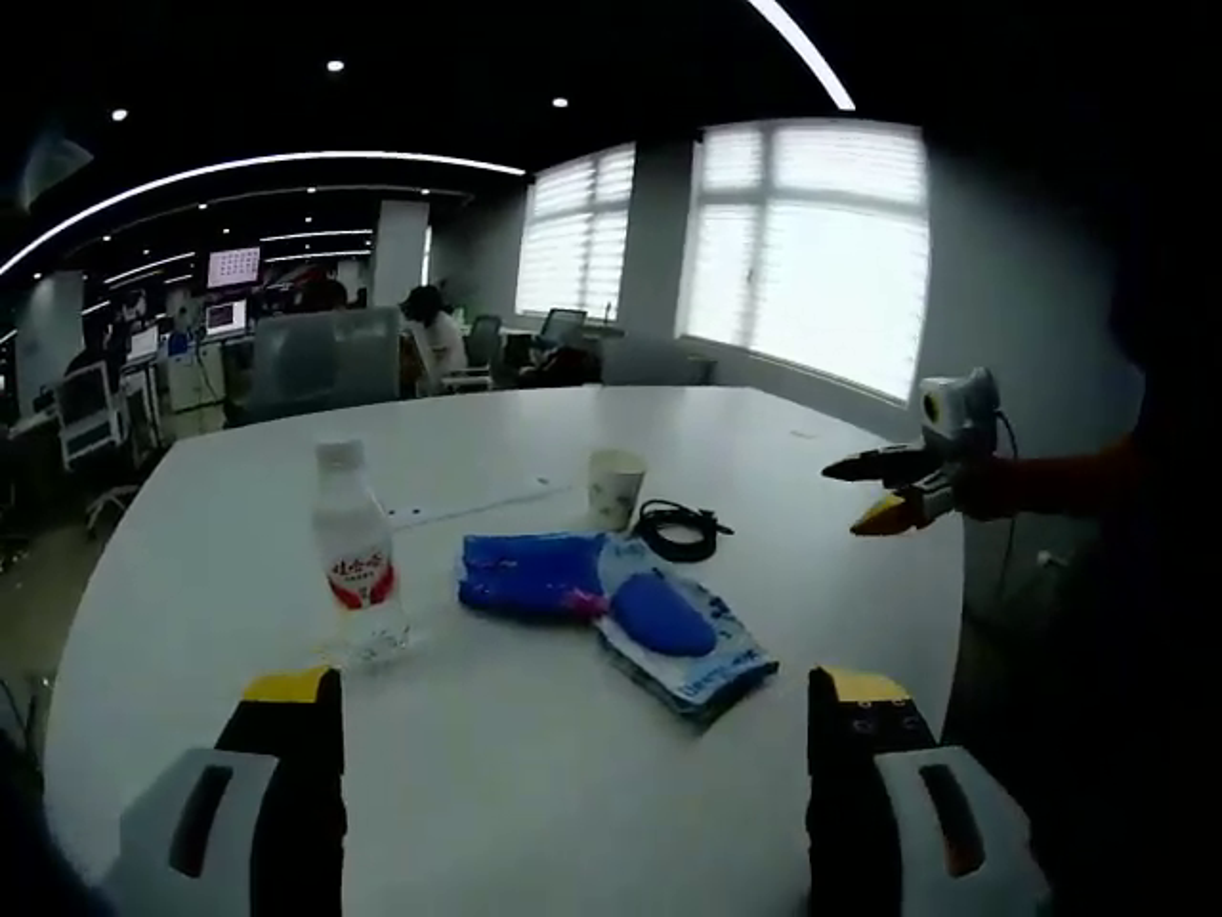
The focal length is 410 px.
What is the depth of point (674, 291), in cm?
263.4
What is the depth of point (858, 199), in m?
1.495
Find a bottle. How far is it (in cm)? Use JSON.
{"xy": [354, 533], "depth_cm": 22.3}
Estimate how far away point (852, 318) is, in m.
1.770
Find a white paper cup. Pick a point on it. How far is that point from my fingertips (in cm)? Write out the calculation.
Where the fingertips would meet: pixel (593, 632), depth ≈ 12.4 cm
White paper cup: pixel (617, 505), depth ≈ 48.3 cm
Forward = object depth - fingertip depth = 48.3 - 12.4 = 35.9 cm
Right of the fingertips ≈ 2.2 cm
Down from the fingertips ≈ -1.6 cm
Straight-line distance = √(forward² + right² + down²) = √(35.9² + 2.2² + (-1.6)²) = 36.0 cm
